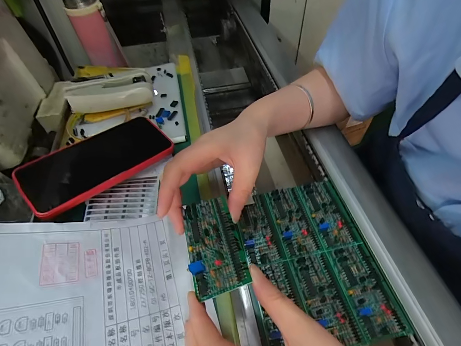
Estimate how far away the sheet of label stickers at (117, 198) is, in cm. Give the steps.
Endpoints: (85, 203), (157, 196)
Physical size ≈ 8.2 cm
Size in the image = √((157 − 85)² + (203 − 196)²) = 72 px
Focal length ≈ 270 px
Distance = focal length × physical size / size in the image = 270 × 8.2 / 72 = 30.8 cm
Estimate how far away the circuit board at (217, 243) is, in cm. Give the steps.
Endpoints: (202, 200), (229, 292)
Physical size ≈ 7.6 cm
Size in the image = √((229 − 202)² + (292 − 200)²) = 96 px
Distance = focal length × physical size / size in the image = 270 × 7.6 / 96 = 21.4 cm
